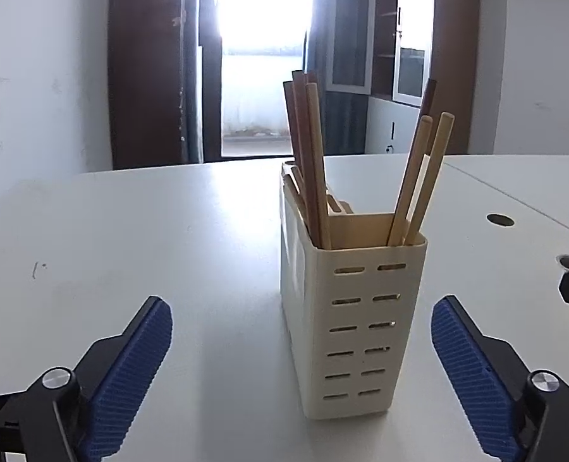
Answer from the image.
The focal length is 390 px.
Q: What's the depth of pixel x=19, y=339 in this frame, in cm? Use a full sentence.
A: From where the picture was taken, pixel x=19, y=339 is about 34.9cm away.
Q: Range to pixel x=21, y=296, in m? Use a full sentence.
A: Pixel x=21, y=296 has a depth from the camera of 0.419m.
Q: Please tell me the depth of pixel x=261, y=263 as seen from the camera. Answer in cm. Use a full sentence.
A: In this image, the depth of pixel x=261, y=263 is roughly 53.4cm.
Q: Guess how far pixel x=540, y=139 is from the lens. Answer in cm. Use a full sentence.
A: From the viewpoint of this photo, pixel x=540, y=139 is 213.7cm away.
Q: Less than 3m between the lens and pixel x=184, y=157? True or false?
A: True
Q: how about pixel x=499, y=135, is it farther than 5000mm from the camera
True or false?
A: False
